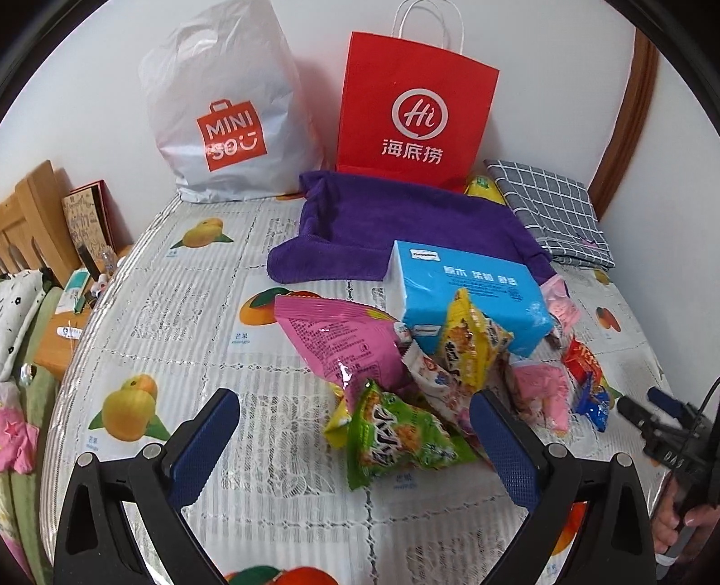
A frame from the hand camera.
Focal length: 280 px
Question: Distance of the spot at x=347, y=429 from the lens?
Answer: Estimated at 16 cm.

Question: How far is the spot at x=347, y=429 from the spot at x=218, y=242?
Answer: approx 27 cm

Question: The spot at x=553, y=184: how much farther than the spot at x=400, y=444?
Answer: That's about 35 cm.

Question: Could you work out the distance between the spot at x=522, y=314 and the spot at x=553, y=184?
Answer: 49 cm

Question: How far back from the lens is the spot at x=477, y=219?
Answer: It's 44 cm away.

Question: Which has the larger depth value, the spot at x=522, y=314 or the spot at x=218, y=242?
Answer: Probably the spot at x=218, y=242.

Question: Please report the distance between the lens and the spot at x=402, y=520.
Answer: Somewhere near 14 cm.

